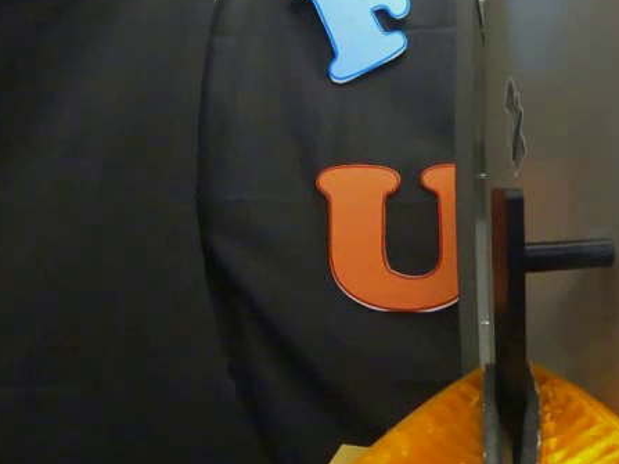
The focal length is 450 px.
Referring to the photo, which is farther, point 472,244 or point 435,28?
point 435,28

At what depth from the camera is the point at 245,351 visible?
96.5cm

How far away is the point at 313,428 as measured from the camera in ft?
3.13

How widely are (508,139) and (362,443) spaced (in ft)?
3.05

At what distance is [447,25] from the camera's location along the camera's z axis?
757 mm

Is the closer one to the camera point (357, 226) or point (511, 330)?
point (511, 330)

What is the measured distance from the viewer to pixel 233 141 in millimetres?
910

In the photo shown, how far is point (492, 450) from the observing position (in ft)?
0.29

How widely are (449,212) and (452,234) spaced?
4.8 centimetres

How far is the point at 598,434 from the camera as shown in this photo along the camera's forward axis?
0.276 ft

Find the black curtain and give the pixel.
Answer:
(94, 197)

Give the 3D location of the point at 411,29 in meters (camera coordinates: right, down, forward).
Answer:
(0.174, -0.452, 0.782)

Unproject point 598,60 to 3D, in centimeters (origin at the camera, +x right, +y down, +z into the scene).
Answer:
(9.1, -6.5, 11.2)

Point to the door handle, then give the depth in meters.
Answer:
[508, 280], 0.112 meters

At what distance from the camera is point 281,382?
3.125ft

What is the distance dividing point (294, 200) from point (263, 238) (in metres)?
0.11

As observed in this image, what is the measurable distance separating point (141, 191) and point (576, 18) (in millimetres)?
748

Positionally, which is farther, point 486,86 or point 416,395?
point 416,395

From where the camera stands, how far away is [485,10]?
28.1 centimetres
